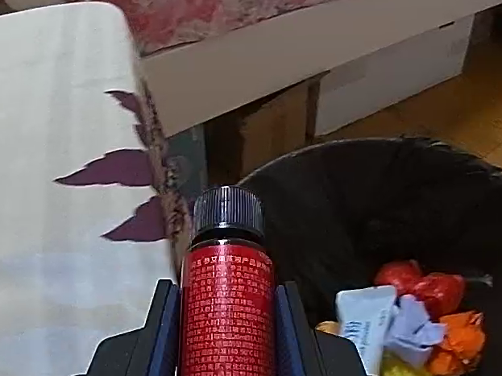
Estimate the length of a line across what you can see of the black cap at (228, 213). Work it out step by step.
True size ~ 1.9 cm
Opposite edges: (192, 213), (263, 213)
Size in the image = 263 - 192 = 71 px
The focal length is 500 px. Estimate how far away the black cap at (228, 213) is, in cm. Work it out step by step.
Distance = focal length * true size / size in the image = 500 * 1.9 / 71 = 13.4 cm
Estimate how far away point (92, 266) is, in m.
0.204
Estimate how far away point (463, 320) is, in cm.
32.3
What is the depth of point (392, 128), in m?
1.289
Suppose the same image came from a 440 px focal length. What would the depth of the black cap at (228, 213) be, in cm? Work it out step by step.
Distance = focal length * true size / size in the image = 440 * 1.9 / 71 = 11.8 cm
